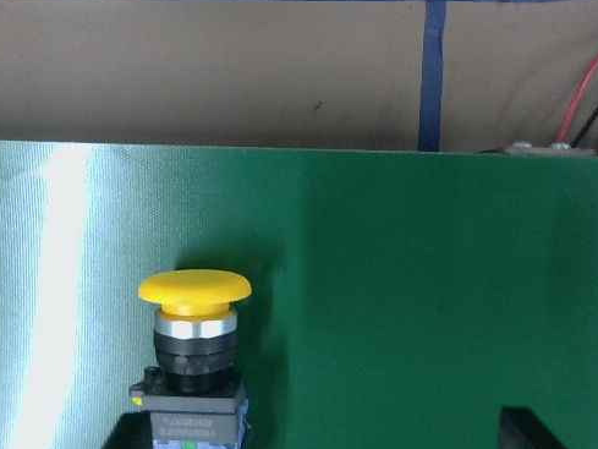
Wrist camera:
Q: Estimate the true distance between the point at [327, 392] and the point at [367, 187]. Tell me briefly.
A: Best guess: 3.1 inches.
Q: In this picture, how far from the camera is the point at [327, 392]? Tell me briefly.
A: Around 8.6 inches.
Q: i need the depth for the point at [472, 255]
Tell me briefly.
A: Estimated at 8.5 inches.
Q: is the camera less than 5 inches away from the point at [365, 226]
A: no
Q: Tell me the distance between the camera and the point at [61, 127]. Tell me briefly.
A: Approximately 11.2 inches.
Q: Can you estimate how far the point at [472, 255] is from the point at [61, 127]? Tell me briefly.
A: Looks like 8.1 inches.
Q: I'm wondering how far the point at [262, 242] is from the point at [365, 226]. Tell me briefly.
A: About 1.6 inches, straight-line.
